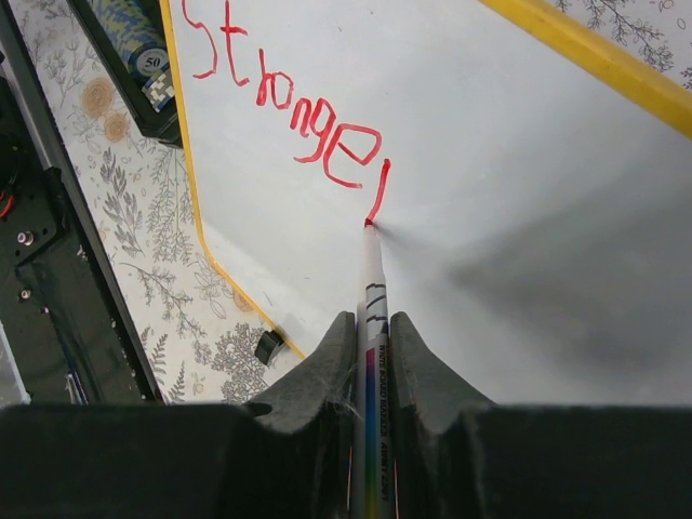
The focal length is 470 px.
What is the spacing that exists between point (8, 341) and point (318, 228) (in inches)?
16.37

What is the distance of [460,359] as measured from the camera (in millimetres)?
196

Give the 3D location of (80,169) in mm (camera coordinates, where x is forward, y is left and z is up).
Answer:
(468, 256, 87)

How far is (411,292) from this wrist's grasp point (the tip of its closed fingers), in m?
0.05

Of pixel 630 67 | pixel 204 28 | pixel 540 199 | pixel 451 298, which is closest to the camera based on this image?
pixel 630 67

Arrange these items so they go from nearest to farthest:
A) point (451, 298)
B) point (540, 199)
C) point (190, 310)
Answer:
point (540, 199) < point (451, 298) < point (190, 310)

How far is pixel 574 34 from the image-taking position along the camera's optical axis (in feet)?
0.33

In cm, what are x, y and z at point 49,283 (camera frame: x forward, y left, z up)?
(46.6, 28.5, -2.4)

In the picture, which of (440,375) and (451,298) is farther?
(451,298)

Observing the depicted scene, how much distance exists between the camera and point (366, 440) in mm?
104

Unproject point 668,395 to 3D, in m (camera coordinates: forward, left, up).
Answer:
(0.129, -0.094, -0.040)

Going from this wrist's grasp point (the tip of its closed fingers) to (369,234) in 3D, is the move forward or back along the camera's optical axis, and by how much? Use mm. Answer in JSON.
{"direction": "forward", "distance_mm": 34}

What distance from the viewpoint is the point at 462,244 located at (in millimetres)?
159

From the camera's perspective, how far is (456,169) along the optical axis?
0.14 metres

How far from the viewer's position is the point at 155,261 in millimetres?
426

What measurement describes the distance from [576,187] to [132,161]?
423 mm

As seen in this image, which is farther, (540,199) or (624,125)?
(540,199)

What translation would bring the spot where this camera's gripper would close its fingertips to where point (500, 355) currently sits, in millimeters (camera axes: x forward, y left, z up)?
(28, -50, -17)

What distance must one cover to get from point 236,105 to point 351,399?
163 mm

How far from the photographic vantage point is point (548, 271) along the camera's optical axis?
0.452ft

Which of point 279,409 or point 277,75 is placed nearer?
point 279,409

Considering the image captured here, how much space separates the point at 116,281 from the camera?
450 millimetres

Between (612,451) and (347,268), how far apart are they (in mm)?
197

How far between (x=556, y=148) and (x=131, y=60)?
356mm

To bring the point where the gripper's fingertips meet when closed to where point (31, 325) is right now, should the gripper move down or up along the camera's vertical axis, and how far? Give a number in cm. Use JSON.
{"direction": "down", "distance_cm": 4.4}

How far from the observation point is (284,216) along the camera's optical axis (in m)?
0.24

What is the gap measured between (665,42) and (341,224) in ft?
0.87
